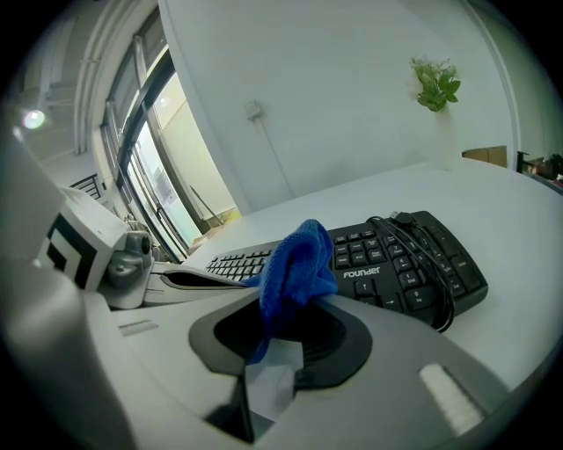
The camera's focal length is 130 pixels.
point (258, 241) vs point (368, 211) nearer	point (368, 211)
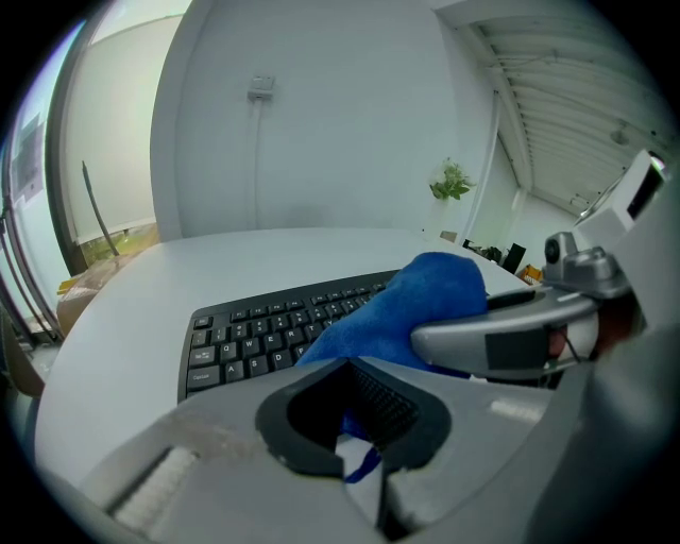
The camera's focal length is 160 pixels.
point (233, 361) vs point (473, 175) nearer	point (233, 361)
